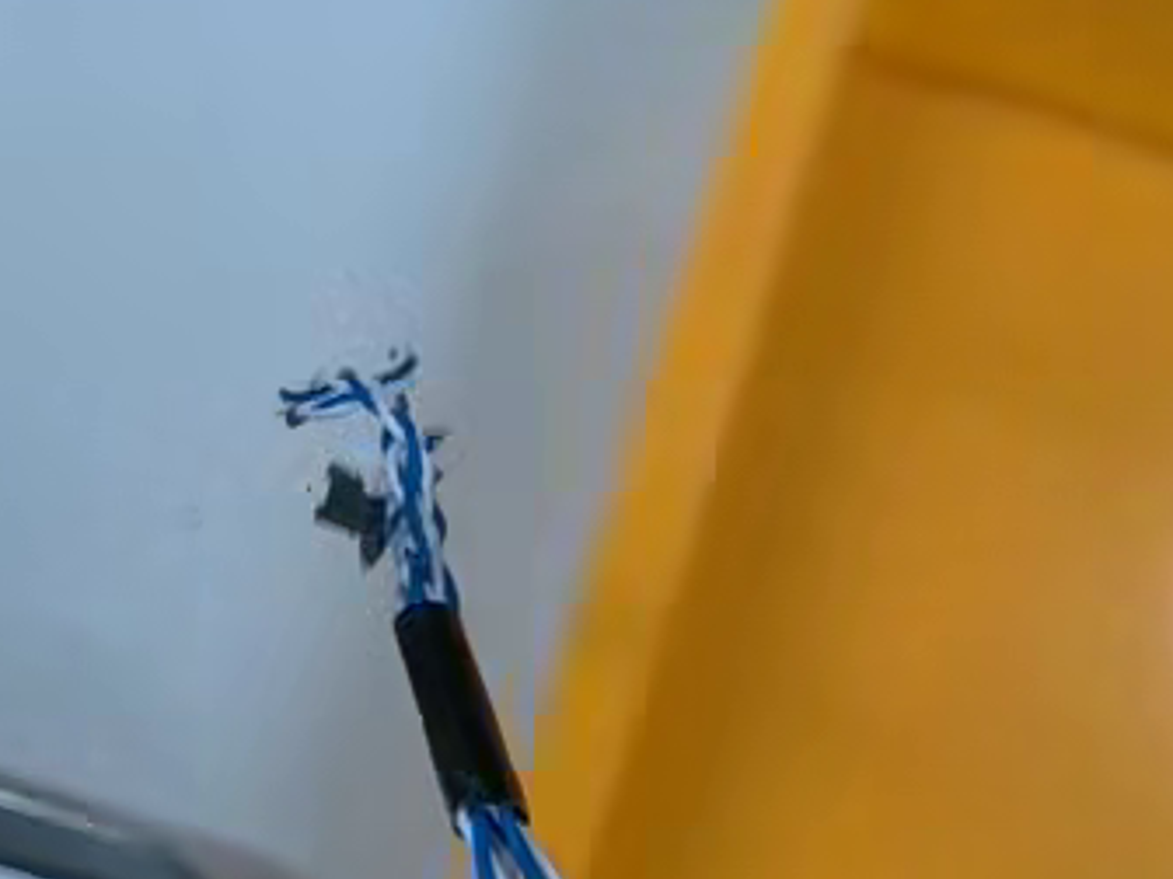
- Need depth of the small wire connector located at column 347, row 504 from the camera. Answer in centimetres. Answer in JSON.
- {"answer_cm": 32.3}
